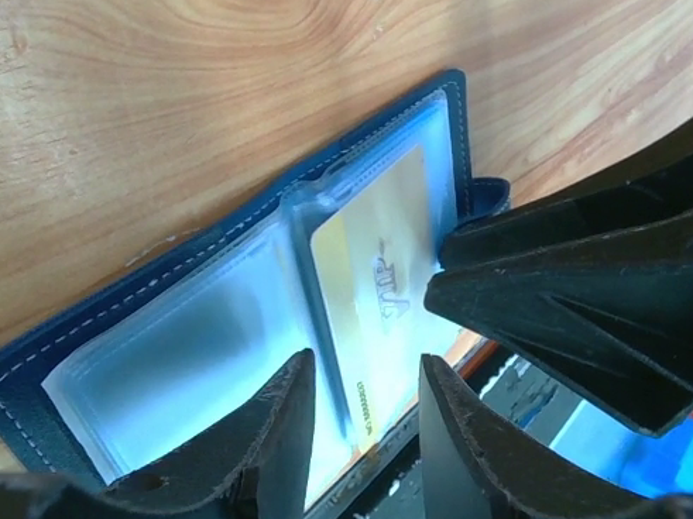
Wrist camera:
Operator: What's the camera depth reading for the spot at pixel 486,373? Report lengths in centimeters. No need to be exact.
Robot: 30 cm
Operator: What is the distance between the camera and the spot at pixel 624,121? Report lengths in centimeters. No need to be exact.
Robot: 33 cm
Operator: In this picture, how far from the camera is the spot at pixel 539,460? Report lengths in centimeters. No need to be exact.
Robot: 8 cm
